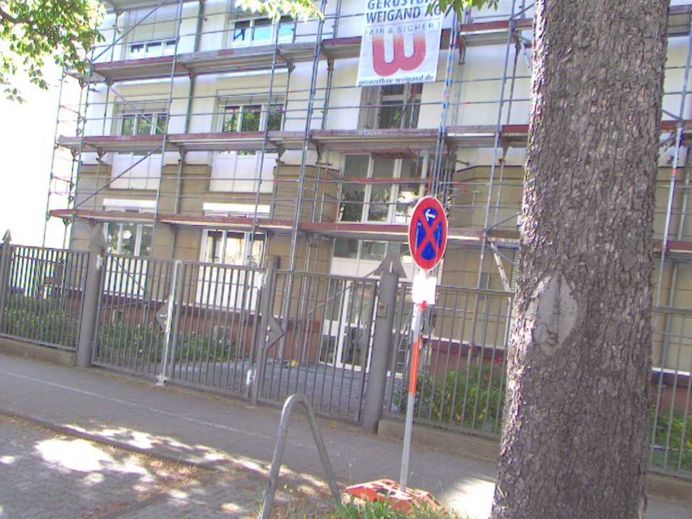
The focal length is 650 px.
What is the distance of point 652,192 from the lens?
11.0ft

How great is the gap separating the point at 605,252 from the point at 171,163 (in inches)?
638

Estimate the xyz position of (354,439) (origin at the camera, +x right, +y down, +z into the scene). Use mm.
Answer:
(106, 2132, 7824)

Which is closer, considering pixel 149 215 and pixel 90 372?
pixel 90 372

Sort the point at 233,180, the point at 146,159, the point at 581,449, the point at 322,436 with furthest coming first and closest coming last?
the point at 146,159
the point at 233,180
the point at 322,436
the point at 581,449

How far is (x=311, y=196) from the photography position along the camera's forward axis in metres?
16.1

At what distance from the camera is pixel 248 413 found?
28.7ft

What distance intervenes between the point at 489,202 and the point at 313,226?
381 cm

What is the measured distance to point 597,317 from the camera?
325 cm

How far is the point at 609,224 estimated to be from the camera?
329 centimetres

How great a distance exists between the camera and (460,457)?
24.8ft

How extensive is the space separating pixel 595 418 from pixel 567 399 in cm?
16

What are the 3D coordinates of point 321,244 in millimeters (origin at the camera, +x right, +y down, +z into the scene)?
(-636, -346, 16129)

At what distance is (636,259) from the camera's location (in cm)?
328

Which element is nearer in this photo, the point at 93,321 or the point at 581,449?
the point at 581,449

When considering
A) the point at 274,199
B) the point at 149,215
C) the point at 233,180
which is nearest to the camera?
the point at 274,199

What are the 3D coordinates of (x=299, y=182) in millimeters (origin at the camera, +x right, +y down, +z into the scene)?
(-1084, -1661, 14930)

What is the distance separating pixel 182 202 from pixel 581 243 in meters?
15.5

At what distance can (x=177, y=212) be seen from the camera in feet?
57.5

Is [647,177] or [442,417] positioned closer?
[647,177]

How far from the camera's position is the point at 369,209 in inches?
632

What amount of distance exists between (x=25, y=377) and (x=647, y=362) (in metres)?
8.68

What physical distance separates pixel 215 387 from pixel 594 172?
7.96 metres
